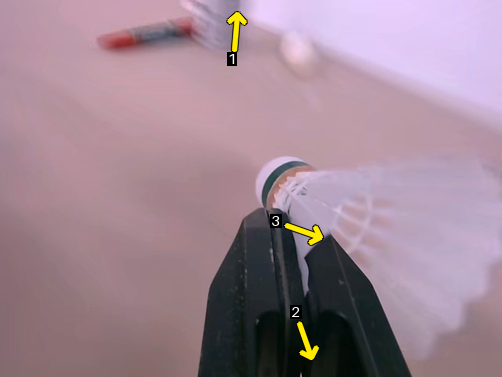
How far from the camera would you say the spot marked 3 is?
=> 2.8 in
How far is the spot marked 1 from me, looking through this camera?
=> 14.8 in
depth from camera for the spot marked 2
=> 2.4 in
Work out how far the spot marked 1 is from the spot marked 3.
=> 15.0 in
